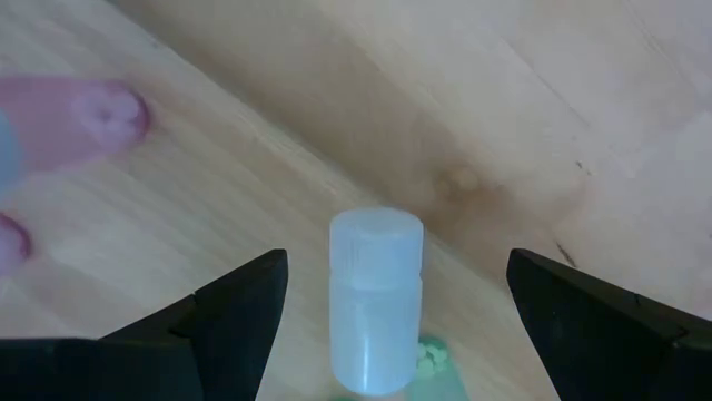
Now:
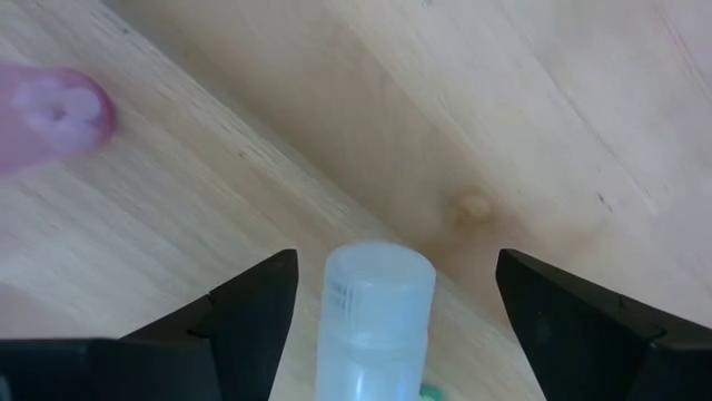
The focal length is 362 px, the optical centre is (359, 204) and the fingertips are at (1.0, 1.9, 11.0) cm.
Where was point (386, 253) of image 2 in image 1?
[382, 214]
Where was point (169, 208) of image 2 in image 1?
[199, 192]
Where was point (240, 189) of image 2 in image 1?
[257, 172]
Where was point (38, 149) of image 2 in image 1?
[89, 148]
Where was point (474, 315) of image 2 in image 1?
[467, 270]
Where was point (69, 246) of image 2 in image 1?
[117, 230]
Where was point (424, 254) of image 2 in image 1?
[414, 214]
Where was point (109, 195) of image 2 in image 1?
[148, 183]
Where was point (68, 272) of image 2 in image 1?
[118, 252]
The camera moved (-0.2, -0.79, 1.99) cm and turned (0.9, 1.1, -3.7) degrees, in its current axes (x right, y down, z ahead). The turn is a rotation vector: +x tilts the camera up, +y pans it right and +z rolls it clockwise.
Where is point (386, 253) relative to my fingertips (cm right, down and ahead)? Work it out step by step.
Same point in image 1: (382, 214)
Lens distortion: small
Without the rotation = (382, 214) rotated by (-0.9, -1.1, 3.7) degrees = (374, 221)
Disparity in y = 221 − 253 = -32 px
Pixels from centre = 221 − 204 = 17 px
Depth = (focal length × move down − pixels from centre × move ahead) / disparity = (362 × (-0.79) − 17 × 1.99) / (-32) = (-285.98 − 33.83) / (-32) = -319.81 / (-32) = 10.0 cm
Right of the camera = (x − centre x) × depth / focal length = (386 − 359) × 10.0 / 362 = 0.7 cm
Down from the camera = (y − centre y) × depth / focal length = (253 − 204) × 10.0 / 362 = 1.4 cm
Offset = (right, down, depth) − fingertips = (0.7, 1.4, 10.0) − (1.0, 1.9, 11.0) = (-0.3, -0.5, -1.0) cm
Between the fingers? yes
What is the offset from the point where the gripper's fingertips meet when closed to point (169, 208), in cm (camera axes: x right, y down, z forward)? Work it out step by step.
Same point in image 1: (199, 192)
Lens distortion: small
Without the rotation = (199, 192) rotated by (-0.9, -1.1, 3.7) degrees = (192, 187)
Disparity in x = 192 − 169 = 23 px
Pixels from centre = 192 − 359 = -167 px
Depth = (focal length × move right − pixels from centre × move ahead) / disparity = (362 × (-0.2) − (-167) × 1.99) / 23 = (-72.4 − (-332.33)) / 23 = 259.93 / 23 = 11.3 cm
Right of the camera = (x − centre x) × depth / focal length = (169 − 359) × 11.3 / 362 = -5.9 cm
Down from the camera = (y − centre y) × depth / focal length = (208 − 204) × 11.3 / 362 = 0.1 cm
Offset = (right, down, depth) − fingertips = (-5.9, 0.1, 11.3) − (1.0, 1.9, 11.0) = (-6.9, -1.8, 0.3) cm
Between the fingers? no
